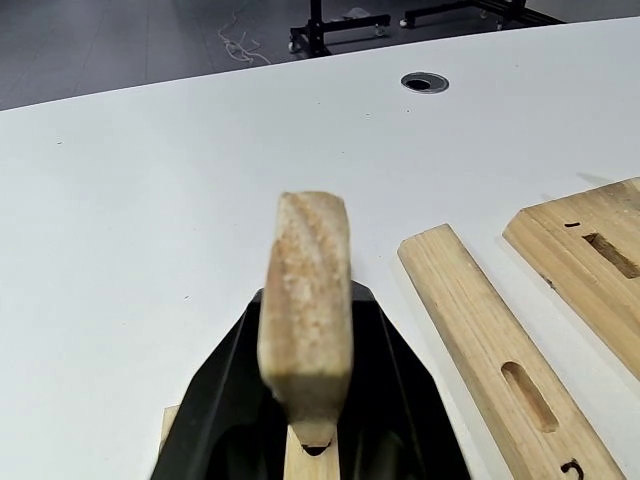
Is the surface at (x=196, y=336) at a shallower depth than the surface at (x=201, y=378)?
(A) No (B) Yes
-> (A) No
Would you say the surface at (x=461, y=407) is behind the surface at (x=175, y=131), depth-wise, from the camera's view?
(A) Yes (B) No
-> (B) No
Is the surface at (x=168, y=352) nearer than 20 inches to the camera or not?
(A) No (B) Yes
-> (B) Yes
